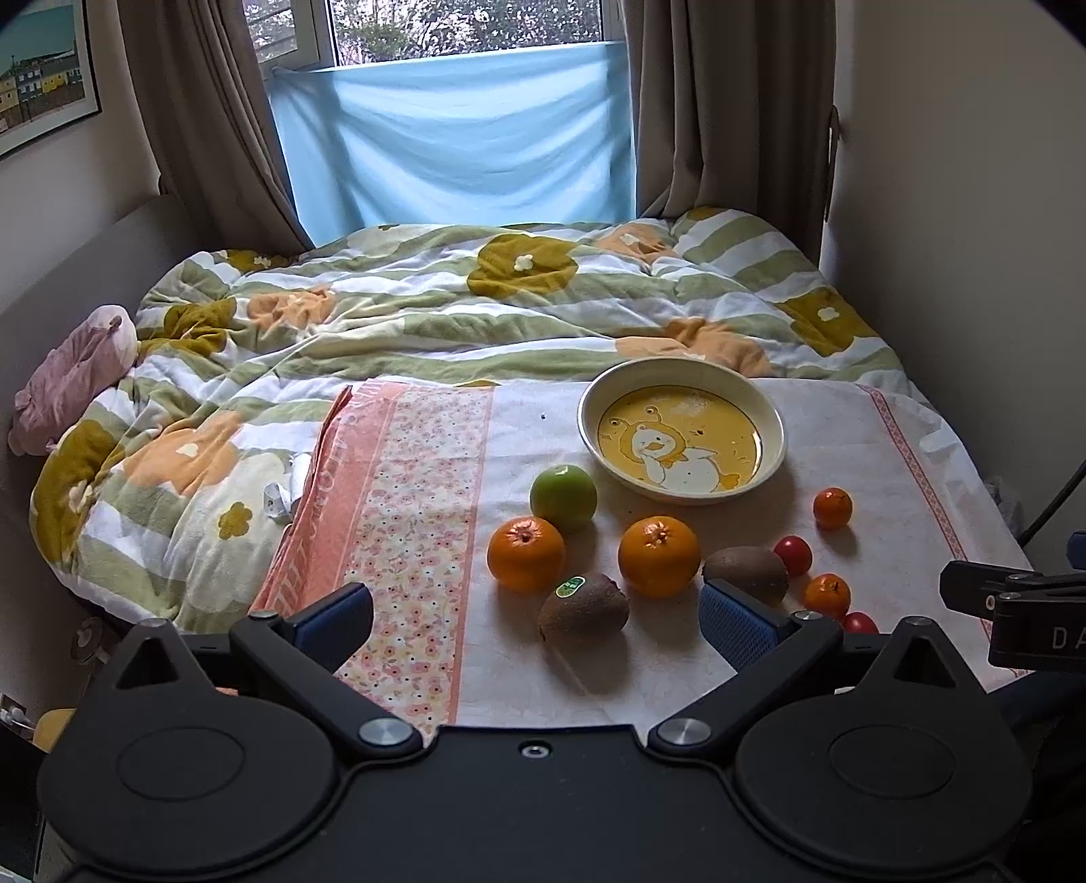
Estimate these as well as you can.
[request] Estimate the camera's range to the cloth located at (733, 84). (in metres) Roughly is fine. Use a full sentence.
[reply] The cloth located at (733, 84) has a depth from the camera of 0.96 metres.
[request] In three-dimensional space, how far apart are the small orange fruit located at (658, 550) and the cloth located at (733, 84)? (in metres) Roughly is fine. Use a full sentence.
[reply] The segment joining the small orange fruit located at (658, 550) and the cloth located at (733, 84) has a length of 1.31 metres.
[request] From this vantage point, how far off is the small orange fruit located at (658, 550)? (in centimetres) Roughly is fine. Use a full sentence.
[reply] The small orange fruit located at (658, 550) lies at roughly 34 centimetres from the camera.
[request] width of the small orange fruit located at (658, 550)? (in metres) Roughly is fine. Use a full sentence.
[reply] The small orange fruit located at (658, 550) has a width of 0.06 metres.
